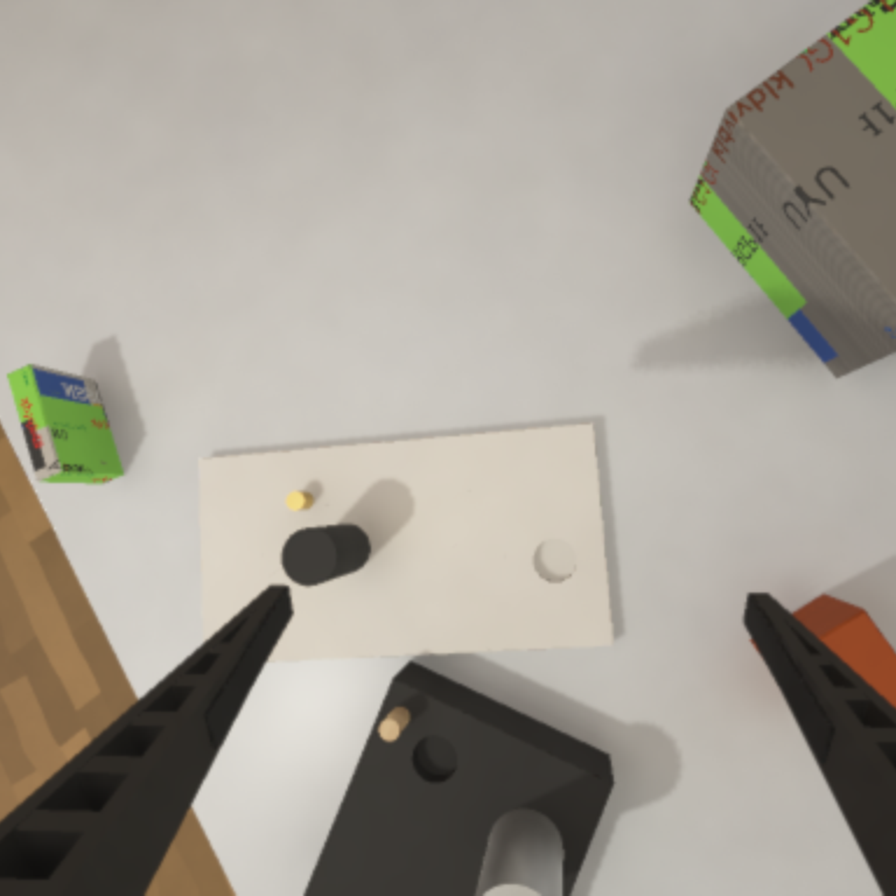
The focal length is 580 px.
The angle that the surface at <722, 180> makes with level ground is 90°.
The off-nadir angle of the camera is 13°.
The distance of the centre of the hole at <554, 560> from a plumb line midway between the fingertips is 0.7 cm.
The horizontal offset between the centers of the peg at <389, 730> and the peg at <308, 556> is 7.6 cm.
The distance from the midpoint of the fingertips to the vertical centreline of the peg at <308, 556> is 9.3 cm.
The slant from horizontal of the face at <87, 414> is 90°.
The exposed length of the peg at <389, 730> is 1.5 cm.
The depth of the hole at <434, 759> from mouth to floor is 0.7 cm.
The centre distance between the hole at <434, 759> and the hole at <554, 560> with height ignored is 9.5 cm.
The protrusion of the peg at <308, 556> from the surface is 4.0 cm.
